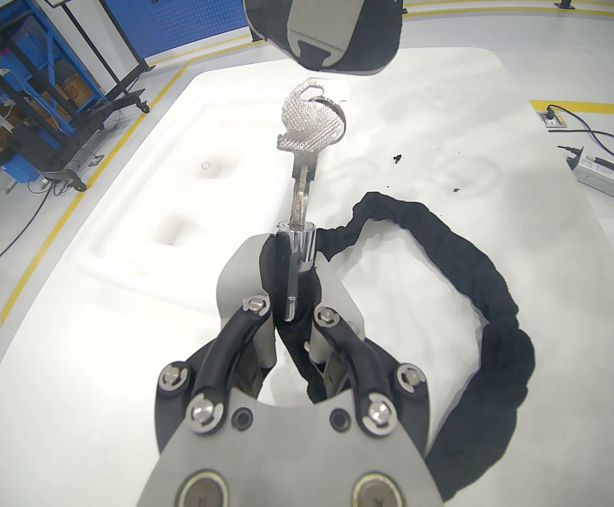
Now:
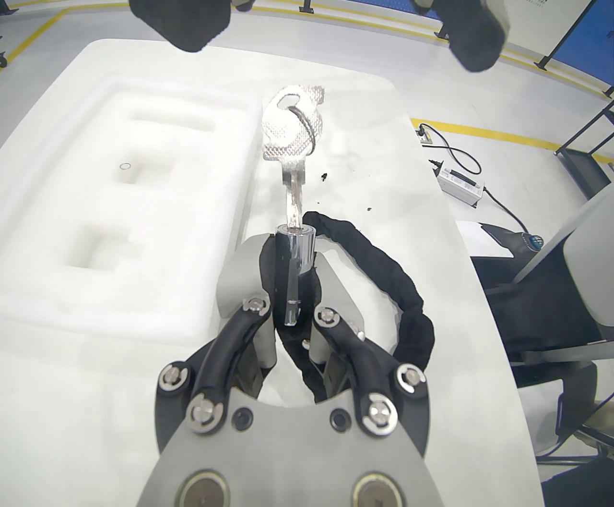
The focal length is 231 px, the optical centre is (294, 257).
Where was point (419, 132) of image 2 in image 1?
[547, 115]
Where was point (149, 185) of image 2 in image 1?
[222, 179]
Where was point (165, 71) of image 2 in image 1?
[250, 88]
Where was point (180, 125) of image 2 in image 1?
[253, 127]
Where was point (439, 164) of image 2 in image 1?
[578, 151]
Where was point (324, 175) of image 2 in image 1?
[398, 156]
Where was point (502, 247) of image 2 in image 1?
out of view
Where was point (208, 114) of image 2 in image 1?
[278, 114]
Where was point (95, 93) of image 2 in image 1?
[191, 111]
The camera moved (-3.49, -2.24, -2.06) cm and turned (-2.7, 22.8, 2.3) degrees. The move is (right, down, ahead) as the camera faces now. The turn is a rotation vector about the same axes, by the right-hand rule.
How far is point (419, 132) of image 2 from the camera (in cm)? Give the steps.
Match in image 1: (547, 115)
Lens distortion: too large to triangulate
Depth by eye ≈ 141.1 cm
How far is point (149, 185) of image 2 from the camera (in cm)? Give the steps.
Match in image 1: (222, 179)
Lens distortion: small
Corrected for the turn = (222, 179) rotated by (2.7, -22.8, -2.3) degrees = (92, 151)
Shift in x = 92 - 149 = -57 px
Pixels from centre = 92 - 294 = -202 px
Depth = (focal length * move right - pixels from centre * move ahead) / shift = (231 * (-3.49) - (-202) * (-2.06)) / (-57) = (-806.19 - 416.12) / (-57) = -1222.31 / (-57) = 21.4 cm
